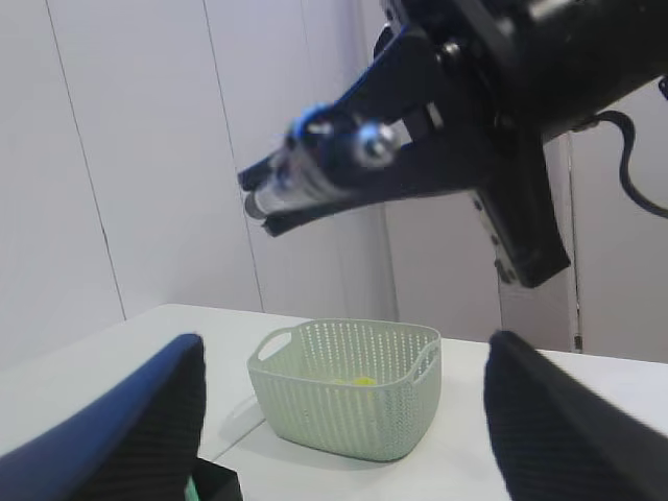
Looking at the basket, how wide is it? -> Approx. 0.211 m
